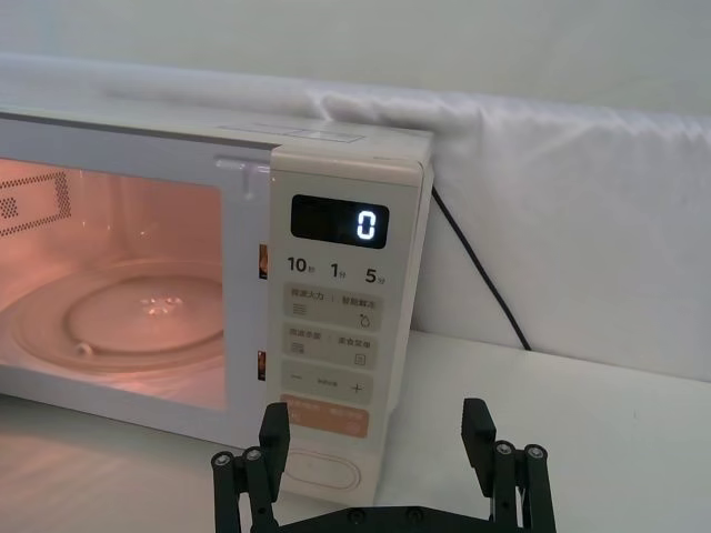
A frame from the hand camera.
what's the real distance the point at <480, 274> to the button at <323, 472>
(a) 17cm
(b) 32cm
(b)
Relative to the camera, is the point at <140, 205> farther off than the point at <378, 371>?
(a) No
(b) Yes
(b)
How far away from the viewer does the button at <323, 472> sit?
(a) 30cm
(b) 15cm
(a)
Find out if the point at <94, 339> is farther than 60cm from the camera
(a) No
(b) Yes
(a)
